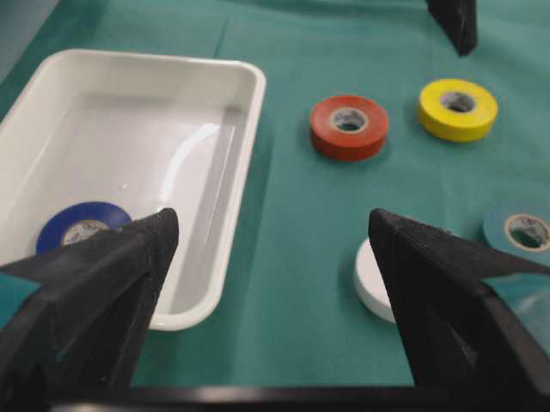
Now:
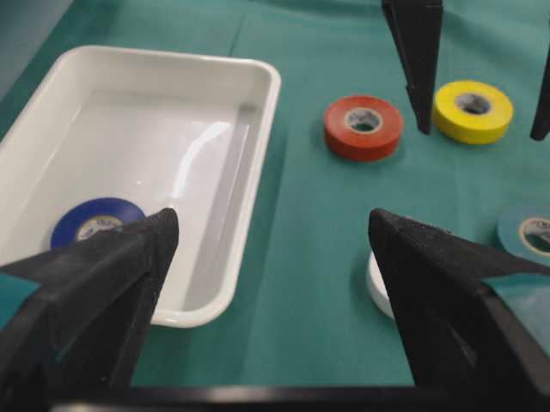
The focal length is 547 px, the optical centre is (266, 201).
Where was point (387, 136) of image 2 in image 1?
[373, 135]
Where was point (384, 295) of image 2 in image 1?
[374, 295]
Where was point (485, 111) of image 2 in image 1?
[470, 109]
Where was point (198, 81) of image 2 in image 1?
[183, 83]
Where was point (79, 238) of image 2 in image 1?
[65, 242]
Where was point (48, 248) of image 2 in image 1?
[34, 253]
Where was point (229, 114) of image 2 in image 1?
[215, 116]
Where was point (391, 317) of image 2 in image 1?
[381, 317]
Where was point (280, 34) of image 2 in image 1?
[266, 35]
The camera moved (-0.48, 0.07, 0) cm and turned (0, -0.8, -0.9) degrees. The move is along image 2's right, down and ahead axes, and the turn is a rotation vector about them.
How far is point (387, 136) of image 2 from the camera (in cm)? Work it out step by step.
Same point in image 1: (373, 135)
Lens distortion: small
Corrected for the turn = (373, 135) rotated by (0, 0.8, 0.9) degrees = (382, 137)
Disparity in x = 382 - 387 = -5 px, too small to triangulate
Depth by eye ≈ 50.7 cm
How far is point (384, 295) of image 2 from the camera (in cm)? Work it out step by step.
Same point in image 1: (374, 295)
Lens distortion: small
Corrected for the turn = (374, 295) rotated by (0, 0.8, 0.9) degrees = (380, 297)
Disparity in x = 380 - 384 = -4 px, too small to triangulate
Depth by eye ≈ 39.9 cm
